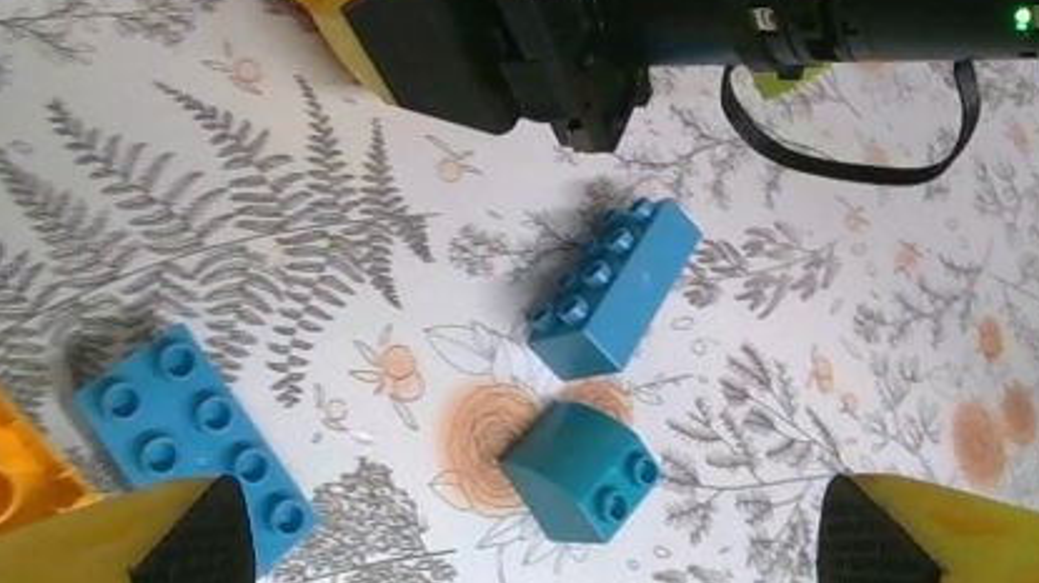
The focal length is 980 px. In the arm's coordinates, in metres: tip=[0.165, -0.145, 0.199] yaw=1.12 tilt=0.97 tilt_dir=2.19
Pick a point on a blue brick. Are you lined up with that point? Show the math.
Blue brick: at (589, 331)
Where the gripper would land if lowered straight down: (105, 527)
Gap right in the image ≈ 0.129 m
Gap up in the image ≈ 0.056 m
Image right, in the arm's axes = (cos(yaw), sin(yaw)) = (cos(1.12), sin(1.12)) = (0.436, 0.900)
Image up, in the arm's axes = (-sin(yaw), cos(yaw)) = (-0.900, 0.436)
Move = gap right × image right + gap up × image up = 0.129 × (0.436, 0.900) + 0.056 × (-0.900, 0.436) = (0.006, 0.141) m
Goal = tip + move = (0.165, -0.145) + (0.006, 0.141) = (0.171, -0.004) m
Distance to move = √(0.006² + 0.141²) = 0.141 m
Lined up (within 0.02 m)? 0.141 ≥ 0.02, so no
